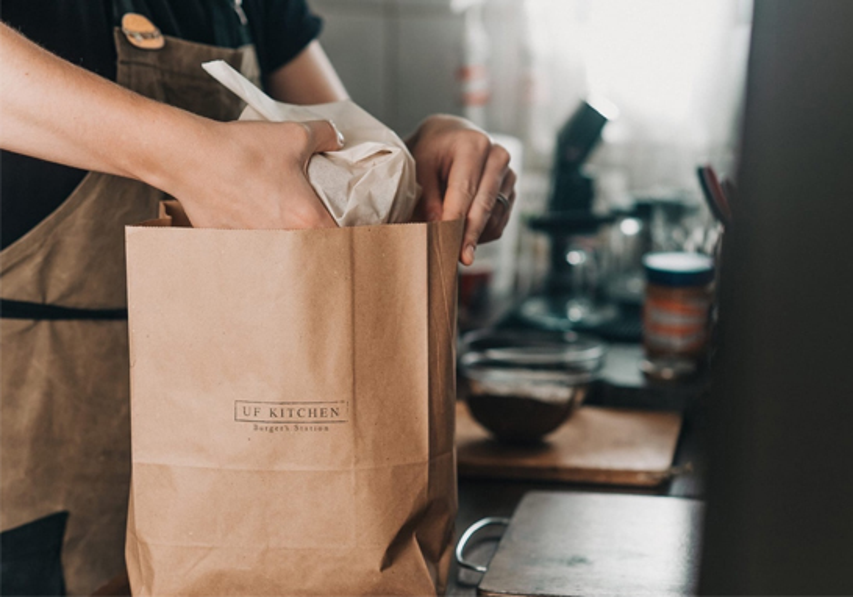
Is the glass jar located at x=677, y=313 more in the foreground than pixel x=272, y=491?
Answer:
No.
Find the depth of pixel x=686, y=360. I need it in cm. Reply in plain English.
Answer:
Looking through the camera, pixel x=686, y=360 is about 181.4 centimeters away.
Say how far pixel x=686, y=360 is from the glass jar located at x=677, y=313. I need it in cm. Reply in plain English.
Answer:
Pixel x=686, y=360 and the glass jar located at x=677, y=313 are 6.9 centimeters apart.
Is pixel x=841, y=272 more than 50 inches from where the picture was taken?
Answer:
No.
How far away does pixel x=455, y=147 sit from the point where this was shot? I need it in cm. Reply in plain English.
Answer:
Looking through the camera, pixel x=455, y=147 is about 132.7 centimeters away.
